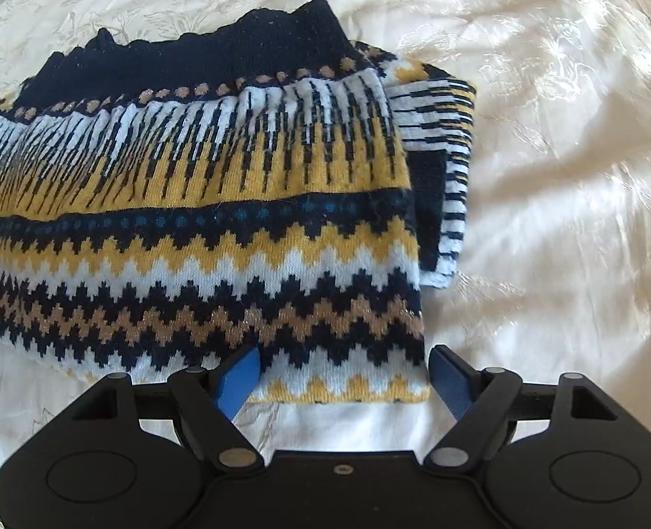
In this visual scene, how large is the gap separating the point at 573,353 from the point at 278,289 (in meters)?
0.163

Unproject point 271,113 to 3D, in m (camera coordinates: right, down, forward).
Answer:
(-0.032, -0.087, 0.192)

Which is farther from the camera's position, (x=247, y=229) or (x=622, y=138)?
(x=622, y=138)

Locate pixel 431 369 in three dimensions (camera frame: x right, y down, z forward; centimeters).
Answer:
(3.9, 3.9, 12.5)

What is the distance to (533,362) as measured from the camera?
0.161m

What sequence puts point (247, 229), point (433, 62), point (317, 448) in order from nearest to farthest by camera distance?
point (317, 448) < point (247, 229) < point (433, 62)

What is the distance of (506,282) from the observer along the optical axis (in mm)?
178

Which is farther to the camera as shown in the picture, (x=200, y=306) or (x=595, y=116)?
(x=595, y=116)

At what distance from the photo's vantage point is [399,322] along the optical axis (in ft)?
0.501

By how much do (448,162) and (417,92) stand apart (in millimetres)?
54

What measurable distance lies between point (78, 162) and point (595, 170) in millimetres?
347

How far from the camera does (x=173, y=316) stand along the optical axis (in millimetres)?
164

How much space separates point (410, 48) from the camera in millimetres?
230

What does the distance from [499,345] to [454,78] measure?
16.9cm

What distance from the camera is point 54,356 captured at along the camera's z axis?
0.156 m

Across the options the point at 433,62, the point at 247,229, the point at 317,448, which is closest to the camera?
the point at 317,448

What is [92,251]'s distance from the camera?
0.168 m

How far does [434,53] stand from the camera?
0.228m

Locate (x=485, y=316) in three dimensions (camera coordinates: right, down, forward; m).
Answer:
(0.083, 0.027, 0.172)

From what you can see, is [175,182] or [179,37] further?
[179,37]

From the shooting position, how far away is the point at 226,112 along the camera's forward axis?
20.1 centimetres

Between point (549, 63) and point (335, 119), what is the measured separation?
205mm

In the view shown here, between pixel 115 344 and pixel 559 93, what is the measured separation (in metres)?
0.342
